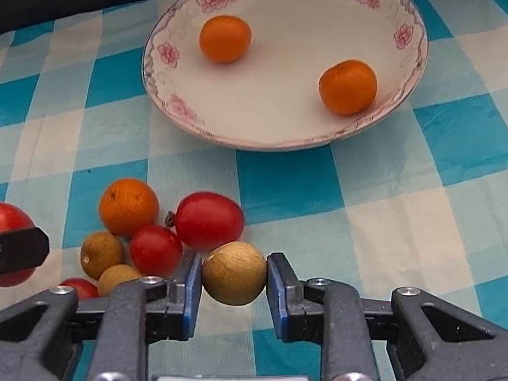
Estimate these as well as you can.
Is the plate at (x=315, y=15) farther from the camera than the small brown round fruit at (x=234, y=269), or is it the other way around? plate
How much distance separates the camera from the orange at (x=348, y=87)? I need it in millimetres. 214
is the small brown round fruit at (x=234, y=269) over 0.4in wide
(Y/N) Y
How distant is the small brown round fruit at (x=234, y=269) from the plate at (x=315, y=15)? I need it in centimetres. 22.1
